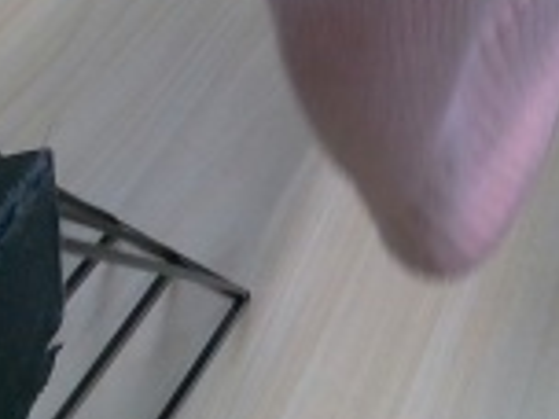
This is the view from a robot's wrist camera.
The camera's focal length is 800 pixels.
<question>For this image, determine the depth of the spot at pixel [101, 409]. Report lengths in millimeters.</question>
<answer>around 304 millimeters</answer>
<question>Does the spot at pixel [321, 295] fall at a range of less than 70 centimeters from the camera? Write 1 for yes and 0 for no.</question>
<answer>1</answer>
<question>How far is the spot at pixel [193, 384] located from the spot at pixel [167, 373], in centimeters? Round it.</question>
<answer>around 1 centimeter</answer>
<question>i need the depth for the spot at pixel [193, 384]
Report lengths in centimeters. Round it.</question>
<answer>around 31 centimeters</answer>
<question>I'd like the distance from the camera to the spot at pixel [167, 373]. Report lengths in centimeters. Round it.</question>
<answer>around 31 centimeters</answer>
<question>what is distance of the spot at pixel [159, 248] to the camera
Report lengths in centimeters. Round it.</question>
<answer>around 34 centimeters</answer>
